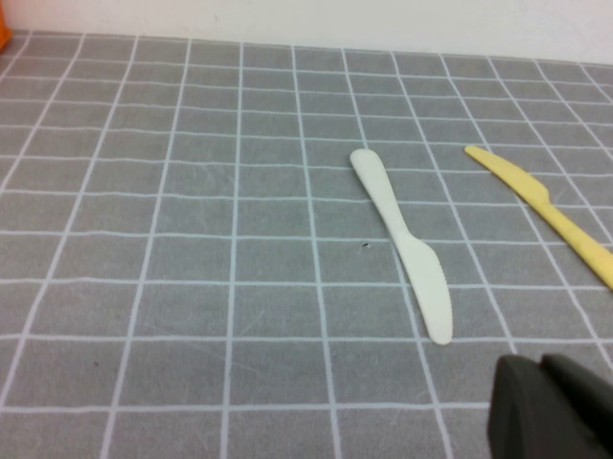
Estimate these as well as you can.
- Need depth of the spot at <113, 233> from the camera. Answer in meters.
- ~0.347 m
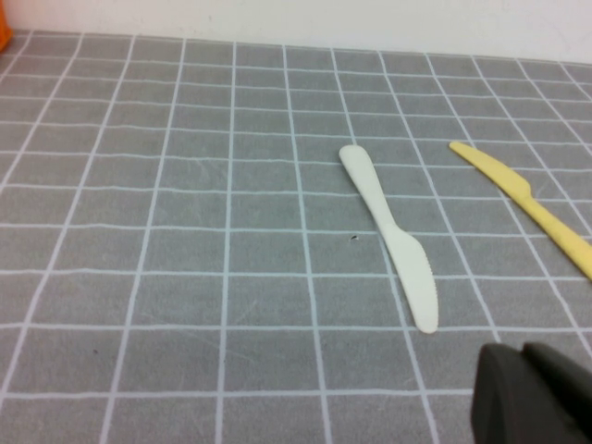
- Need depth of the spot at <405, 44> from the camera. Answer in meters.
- ~0.572 m
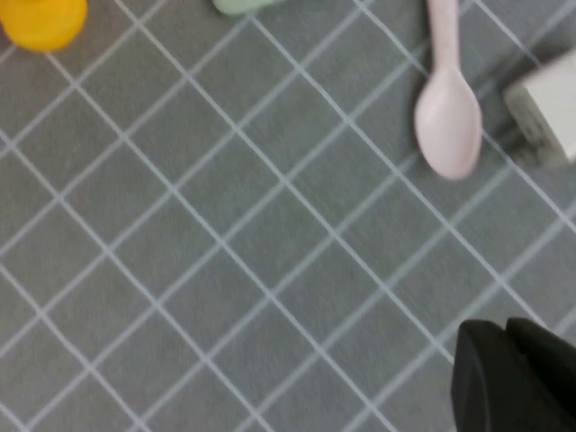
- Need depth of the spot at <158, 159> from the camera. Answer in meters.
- ~0.299 m
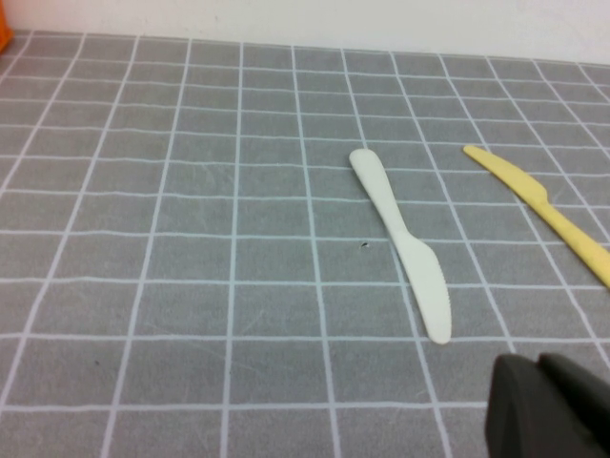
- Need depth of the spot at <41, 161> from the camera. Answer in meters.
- ~0.391 m
